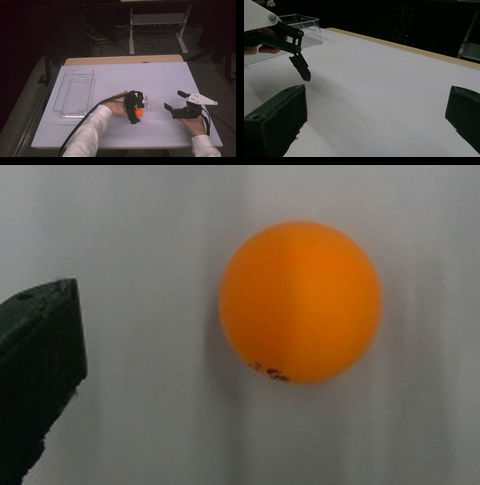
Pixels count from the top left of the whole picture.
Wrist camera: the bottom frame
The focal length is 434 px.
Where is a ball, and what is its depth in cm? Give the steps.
Pixel: (301, 303)
Edge pixels: (219, 302), (381, 302)
Span in the image = 381 - 219 = 162 px
True span ≈ 3.8 cm
Depth = focal length · true span / span in the image = 434 · 3.8 / 162 = 10.2 cm
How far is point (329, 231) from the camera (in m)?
0.10
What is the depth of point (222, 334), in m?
0.13
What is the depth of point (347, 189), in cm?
13.0
